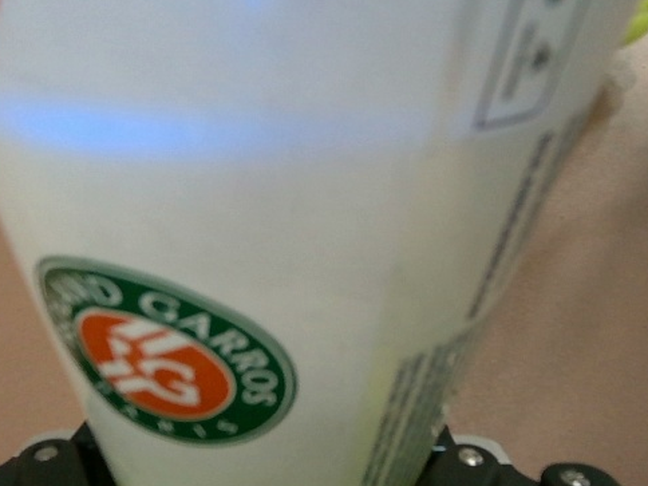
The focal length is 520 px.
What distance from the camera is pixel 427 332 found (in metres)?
0.071

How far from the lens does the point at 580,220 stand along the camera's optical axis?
26.2cm

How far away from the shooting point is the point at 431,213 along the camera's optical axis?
2.27 inches

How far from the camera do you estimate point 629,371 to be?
19.7 cm

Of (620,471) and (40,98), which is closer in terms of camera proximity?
(40,98)

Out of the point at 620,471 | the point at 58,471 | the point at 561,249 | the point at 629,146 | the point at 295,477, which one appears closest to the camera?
the point at 295,477

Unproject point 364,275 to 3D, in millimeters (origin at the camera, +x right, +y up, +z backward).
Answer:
(5, -4, -60)

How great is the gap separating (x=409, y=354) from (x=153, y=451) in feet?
0.154

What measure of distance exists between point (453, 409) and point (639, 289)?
0.363 ft

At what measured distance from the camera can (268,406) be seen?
73 mm

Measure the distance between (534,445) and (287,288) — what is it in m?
0.147

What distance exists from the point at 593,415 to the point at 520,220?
14.7 centimetres

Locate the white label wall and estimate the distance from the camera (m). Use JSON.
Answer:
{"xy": [277, 168], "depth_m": 0.052}

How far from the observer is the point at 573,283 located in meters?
0.229

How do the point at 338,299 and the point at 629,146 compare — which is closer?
the point at 338,299

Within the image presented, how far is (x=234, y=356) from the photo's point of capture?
6.8cm

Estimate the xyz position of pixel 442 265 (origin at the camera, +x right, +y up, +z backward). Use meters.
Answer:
(0.014, -0.003, -0.063)

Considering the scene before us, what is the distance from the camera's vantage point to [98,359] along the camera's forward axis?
7.4 cm
